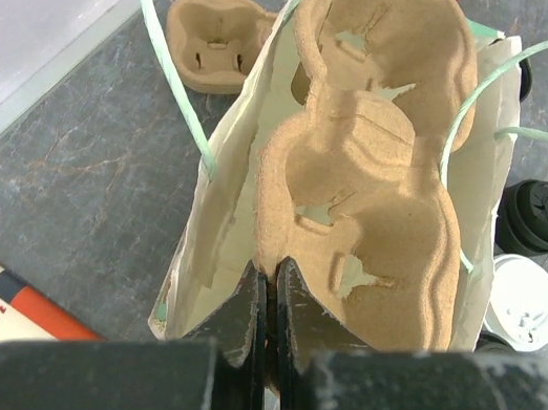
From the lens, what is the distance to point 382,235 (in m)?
0.193

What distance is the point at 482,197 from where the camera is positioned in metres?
0.205

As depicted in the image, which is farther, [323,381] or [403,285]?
[403,285]

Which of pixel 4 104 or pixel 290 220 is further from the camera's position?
pixel 4 104

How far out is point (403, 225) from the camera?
0.187 m

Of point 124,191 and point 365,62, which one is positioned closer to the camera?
point 365,62

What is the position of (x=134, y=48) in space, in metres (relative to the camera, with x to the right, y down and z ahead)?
(-0.151, -0.170, 0.451)

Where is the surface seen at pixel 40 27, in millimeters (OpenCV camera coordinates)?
(-228, -173, 404)

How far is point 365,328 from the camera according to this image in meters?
0.183

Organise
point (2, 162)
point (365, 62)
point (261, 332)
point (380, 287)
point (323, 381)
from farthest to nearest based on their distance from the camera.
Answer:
point (2, 162)
point (365, 62)
point (380, 287)
point (261, 332)
point (323, 381)

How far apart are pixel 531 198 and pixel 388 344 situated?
38.0 centimetres

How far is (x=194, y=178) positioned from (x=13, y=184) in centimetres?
16.9

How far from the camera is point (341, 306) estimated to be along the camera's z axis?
0.632 ft

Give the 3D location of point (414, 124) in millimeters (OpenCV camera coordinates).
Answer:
(72, -42, 212)

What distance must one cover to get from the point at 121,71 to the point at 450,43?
1.133 ft

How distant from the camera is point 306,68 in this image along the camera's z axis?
0.534 ft

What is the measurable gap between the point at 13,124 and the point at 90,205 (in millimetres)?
110

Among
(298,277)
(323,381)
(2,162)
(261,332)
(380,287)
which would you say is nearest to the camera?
(323,381)

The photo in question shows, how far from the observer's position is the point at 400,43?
0.227 meters

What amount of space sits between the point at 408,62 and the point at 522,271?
0.260 metres

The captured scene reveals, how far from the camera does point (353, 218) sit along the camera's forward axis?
19.5 centimetres

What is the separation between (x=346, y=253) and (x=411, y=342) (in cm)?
5.0

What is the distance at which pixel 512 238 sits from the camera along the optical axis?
0.473 meters
